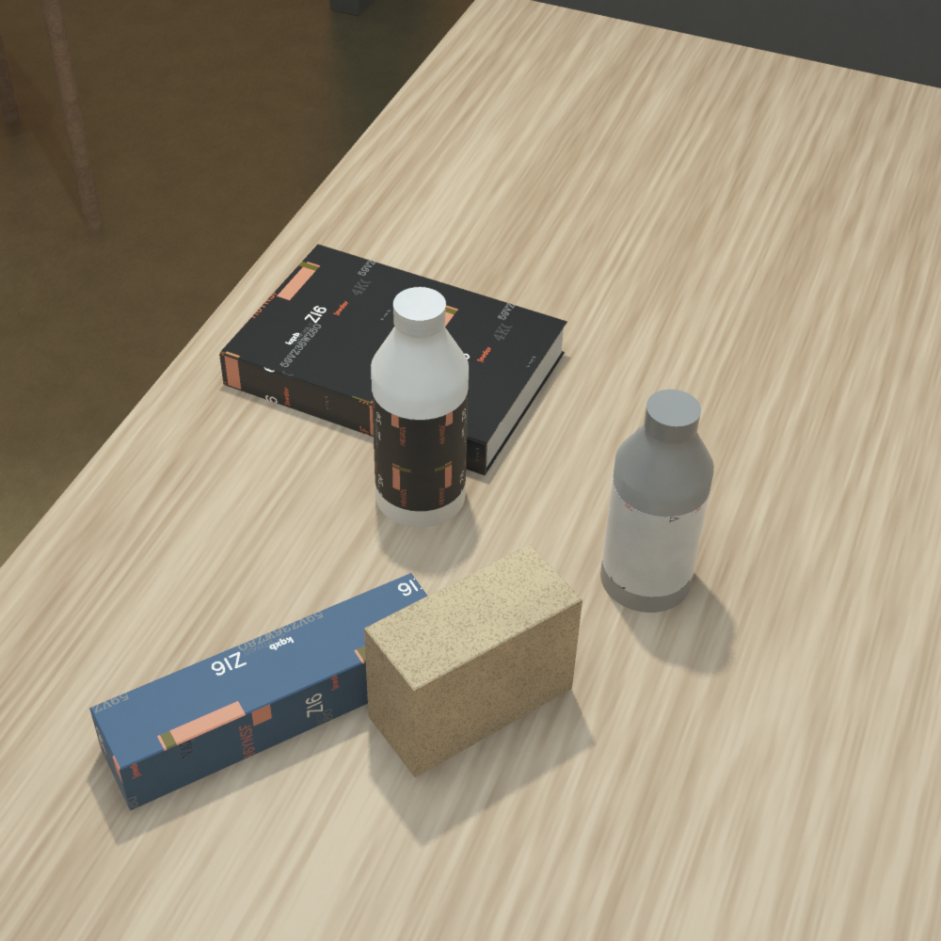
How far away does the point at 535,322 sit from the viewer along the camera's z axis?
3.376 ft

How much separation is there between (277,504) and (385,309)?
178mm

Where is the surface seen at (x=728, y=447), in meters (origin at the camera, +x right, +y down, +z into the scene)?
(0.174, -0.016, 0.987)

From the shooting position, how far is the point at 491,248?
1.136 metres

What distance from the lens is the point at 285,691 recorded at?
79.0 cm

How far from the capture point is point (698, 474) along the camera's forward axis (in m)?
0.817

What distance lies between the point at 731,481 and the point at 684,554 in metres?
0.127

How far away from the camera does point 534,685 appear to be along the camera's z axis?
32.06 inches

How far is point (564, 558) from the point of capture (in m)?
0.914

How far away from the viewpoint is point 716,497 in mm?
954

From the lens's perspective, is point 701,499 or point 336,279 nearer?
point 701,499

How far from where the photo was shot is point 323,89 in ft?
8.958

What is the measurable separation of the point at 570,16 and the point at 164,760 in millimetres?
893

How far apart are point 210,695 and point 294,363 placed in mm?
283

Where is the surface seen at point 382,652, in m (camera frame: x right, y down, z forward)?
(-0.046, 0.095, 0.761)

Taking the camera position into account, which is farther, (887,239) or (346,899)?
(887,239)

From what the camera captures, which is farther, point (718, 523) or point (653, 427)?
point (718, 523)
